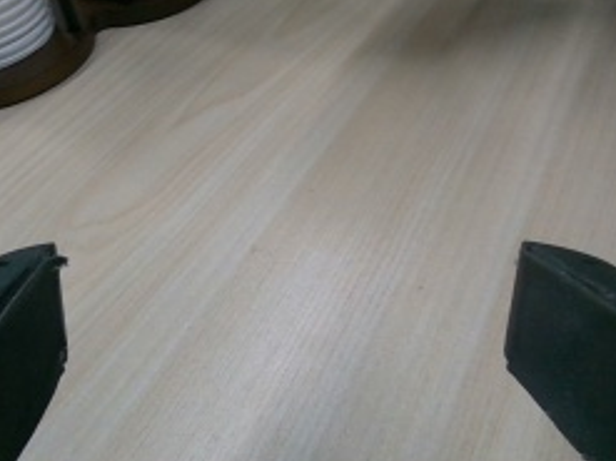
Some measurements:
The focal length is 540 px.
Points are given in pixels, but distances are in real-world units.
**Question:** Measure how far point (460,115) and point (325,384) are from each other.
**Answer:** 141 mm

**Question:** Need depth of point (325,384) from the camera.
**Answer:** 162 mm

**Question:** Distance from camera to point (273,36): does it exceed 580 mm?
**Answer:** no

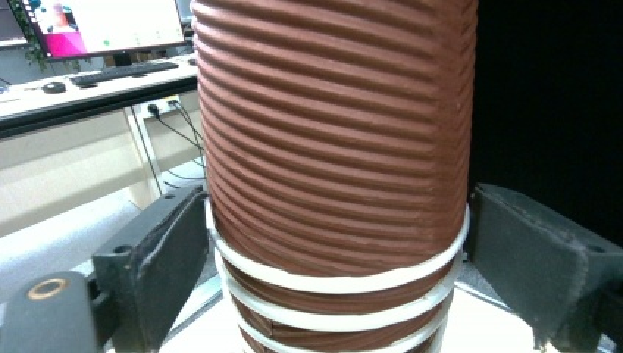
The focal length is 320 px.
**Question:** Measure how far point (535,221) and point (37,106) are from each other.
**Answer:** 989 mm

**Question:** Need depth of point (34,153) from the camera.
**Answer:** 1119 mm

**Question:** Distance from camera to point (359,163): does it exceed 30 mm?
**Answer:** yes

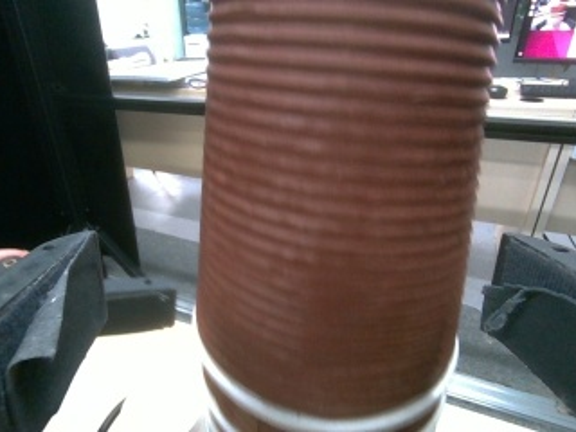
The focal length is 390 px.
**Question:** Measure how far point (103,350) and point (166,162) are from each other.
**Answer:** 1399 mm

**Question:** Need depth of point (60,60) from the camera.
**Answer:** 1215 mm

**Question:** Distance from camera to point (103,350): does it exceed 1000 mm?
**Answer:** no

